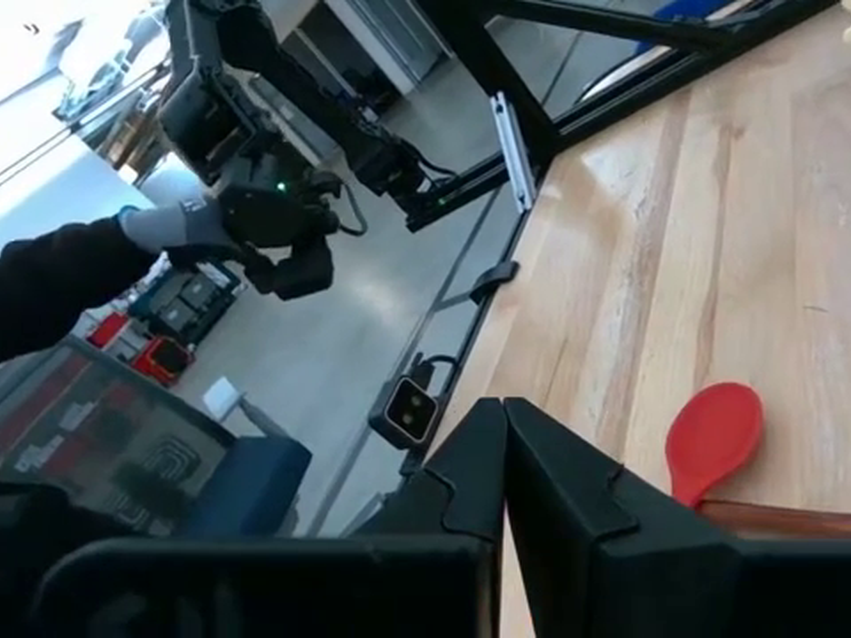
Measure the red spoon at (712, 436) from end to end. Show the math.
Actual size ≈ 5.9 cm
Edges: (671, 478), (755, 394)
Size in pixels = √((755 − 671)² + (478 − 394)²) = 119 px
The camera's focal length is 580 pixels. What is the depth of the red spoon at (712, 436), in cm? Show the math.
Depth = focal length × actual size / size in pixels = 580 × 5.9 / 119 = 28.8 cm
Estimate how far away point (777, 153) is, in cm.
42.8
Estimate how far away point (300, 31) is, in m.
5.074
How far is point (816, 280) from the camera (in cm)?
32.6
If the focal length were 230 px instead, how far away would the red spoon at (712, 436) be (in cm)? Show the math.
Depth = focal length × actual size / size in pixels = 230 × 5.9 / 119 = 11.4 cm
